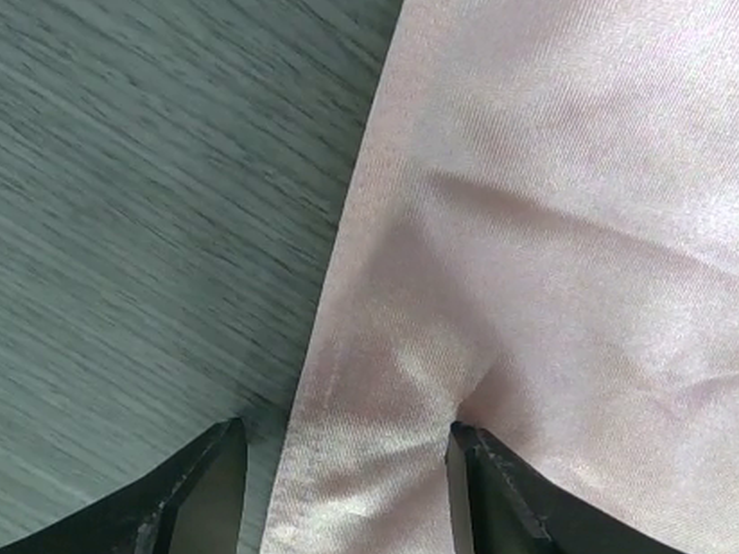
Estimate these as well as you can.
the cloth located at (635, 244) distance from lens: 13 centimeters
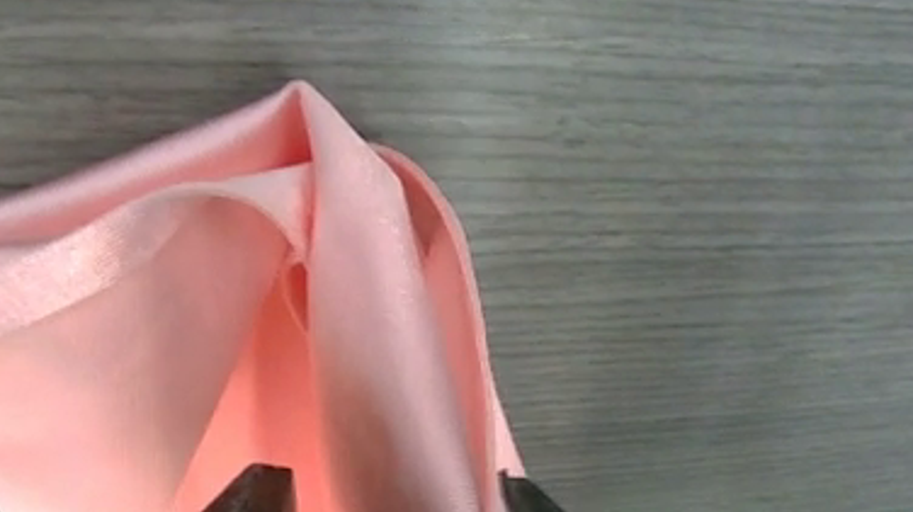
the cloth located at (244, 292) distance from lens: 15 centimeters
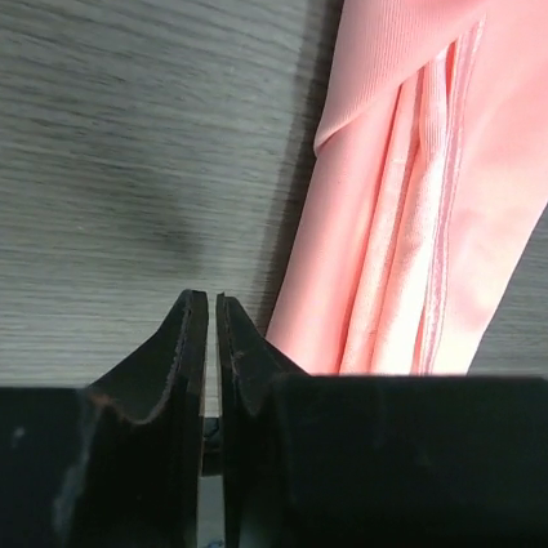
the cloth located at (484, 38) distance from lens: 14 centimeters
